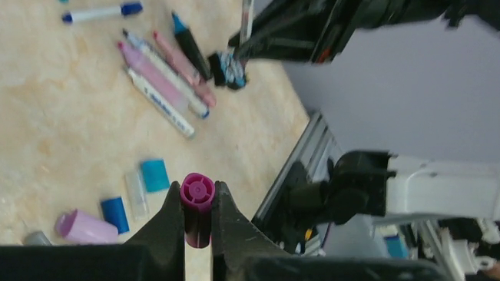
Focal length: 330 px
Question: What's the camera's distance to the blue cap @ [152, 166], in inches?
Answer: Roughly 12.6 in.

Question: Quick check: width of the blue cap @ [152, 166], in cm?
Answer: Roughly 2.5 cm.

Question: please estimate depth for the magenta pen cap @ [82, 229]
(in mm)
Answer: Roughly 246 mm.

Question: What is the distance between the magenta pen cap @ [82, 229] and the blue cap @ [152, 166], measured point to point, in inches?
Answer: Roughly 3.7 in.

